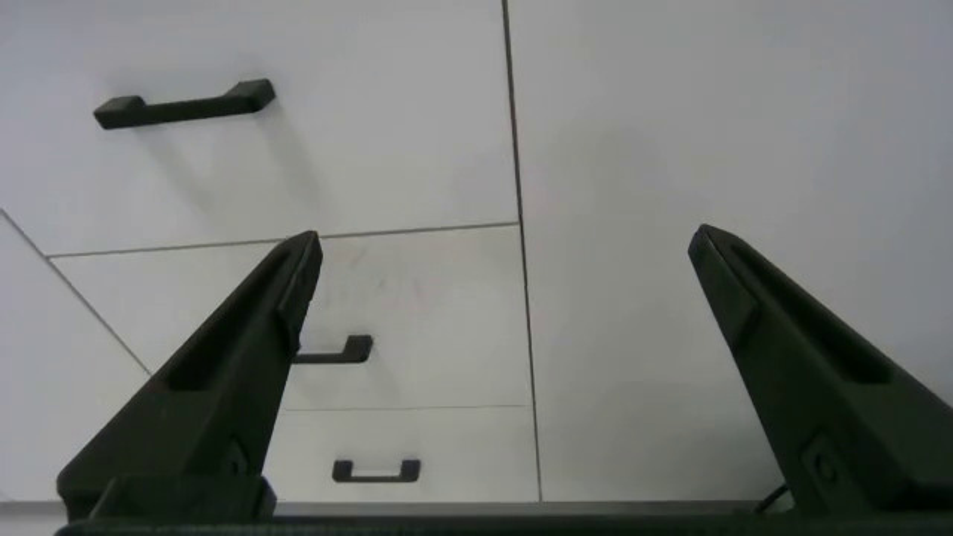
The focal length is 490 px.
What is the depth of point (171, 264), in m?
0.367
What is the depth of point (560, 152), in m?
0.282
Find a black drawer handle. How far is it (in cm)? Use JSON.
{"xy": [124, 112], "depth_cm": 26.7}
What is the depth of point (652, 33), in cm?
23.6
